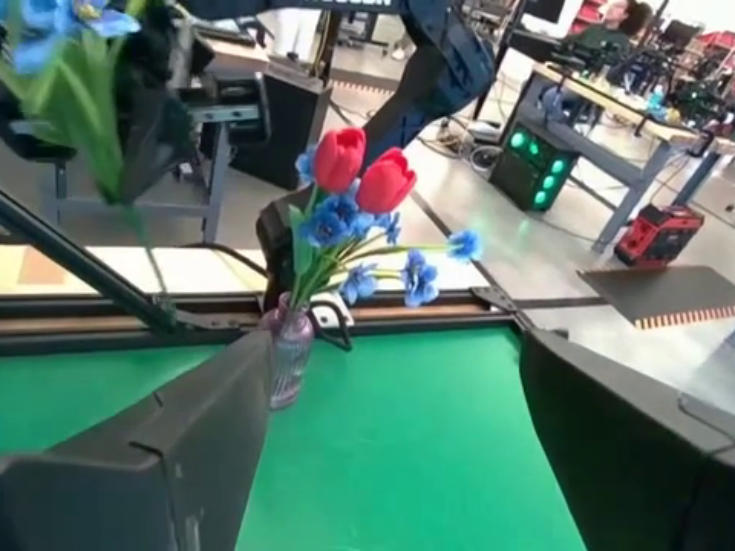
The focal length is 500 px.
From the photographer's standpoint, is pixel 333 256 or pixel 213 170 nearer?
pixel 333 256

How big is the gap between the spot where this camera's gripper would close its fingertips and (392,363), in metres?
0.55

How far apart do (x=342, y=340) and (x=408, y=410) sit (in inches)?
5.03

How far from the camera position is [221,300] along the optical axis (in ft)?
2.02

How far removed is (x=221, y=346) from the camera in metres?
0.58

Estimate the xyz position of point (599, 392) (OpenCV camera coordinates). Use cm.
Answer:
(3.7, 1.9, 8.0)

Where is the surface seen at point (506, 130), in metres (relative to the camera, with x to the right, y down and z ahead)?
(1.092, -1.145, 3.949)

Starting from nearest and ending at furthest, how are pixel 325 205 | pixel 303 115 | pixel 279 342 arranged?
pixel 325 205
pixel 279 342
pixel 303 115

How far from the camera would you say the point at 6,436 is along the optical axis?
16.36 inches

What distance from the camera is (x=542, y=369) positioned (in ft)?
0.32

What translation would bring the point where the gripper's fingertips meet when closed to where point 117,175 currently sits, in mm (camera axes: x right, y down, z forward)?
(-152, -77, 173)

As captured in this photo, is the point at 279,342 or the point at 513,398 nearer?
the point at 279,342

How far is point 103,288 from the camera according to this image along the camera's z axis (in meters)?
0.48

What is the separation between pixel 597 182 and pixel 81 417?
401.0 cm

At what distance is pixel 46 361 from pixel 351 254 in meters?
0.34

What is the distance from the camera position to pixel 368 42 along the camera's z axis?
5.27m

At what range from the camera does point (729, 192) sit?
5.03 metres

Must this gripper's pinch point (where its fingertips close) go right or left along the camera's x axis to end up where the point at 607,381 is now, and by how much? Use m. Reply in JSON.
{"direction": "right", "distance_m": 0.033}

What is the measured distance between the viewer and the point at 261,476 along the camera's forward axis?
464 mm

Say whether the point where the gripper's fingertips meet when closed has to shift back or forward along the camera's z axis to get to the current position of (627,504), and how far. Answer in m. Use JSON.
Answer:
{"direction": "back", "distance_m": 0.035}

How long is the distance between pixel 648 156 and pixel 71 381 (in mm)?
3633

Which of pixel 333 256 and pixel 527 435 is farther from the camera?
pixel 527 435

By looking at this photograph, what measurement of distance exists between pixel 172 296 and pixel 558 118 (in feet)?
12.27

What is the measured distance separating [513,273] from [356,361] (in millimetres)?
2350

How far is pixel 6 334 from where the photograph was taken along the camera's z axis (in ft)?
1.58

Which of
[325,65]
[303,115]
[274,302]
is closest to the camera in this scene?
[274,302]

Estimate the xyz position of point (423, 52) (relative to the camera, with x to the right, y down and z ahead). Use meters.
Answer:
(0.053, -0.214, 0.475)
